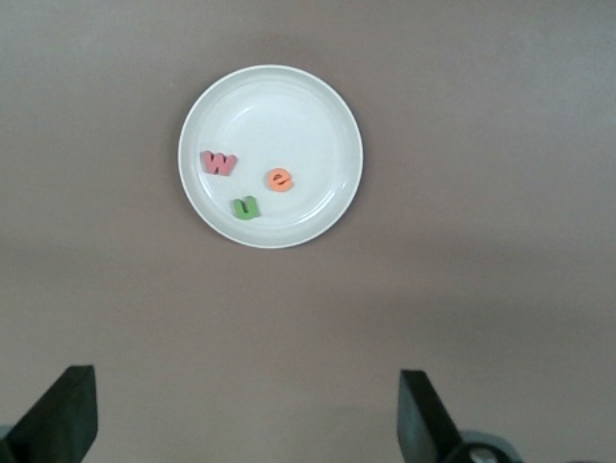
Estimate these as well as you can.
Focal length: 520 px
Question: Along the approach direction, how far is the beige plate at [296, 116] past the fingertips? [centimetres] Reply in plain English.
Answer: Looking down the gripper's axis, the fingertips are behind the beige plate at [296, 116] by 41 cm.

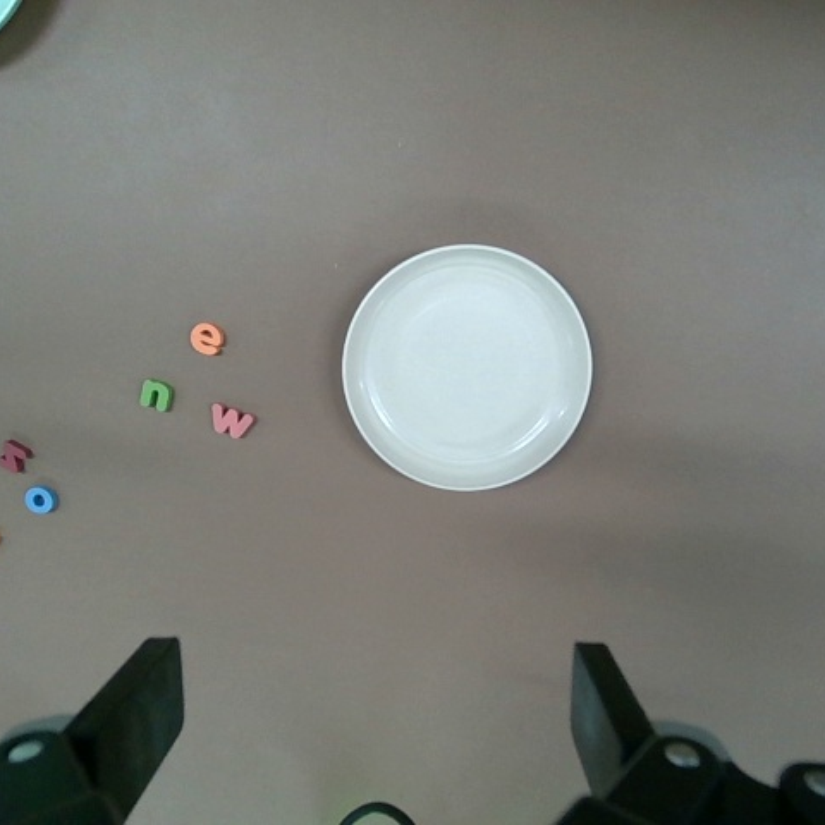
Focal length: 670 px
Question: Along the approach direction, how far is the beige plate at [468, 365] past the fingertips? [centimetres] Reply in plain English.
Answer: Looking down the gripper's axis, the fingertips are behind the beige plate at [468, 365] by 39 cm.

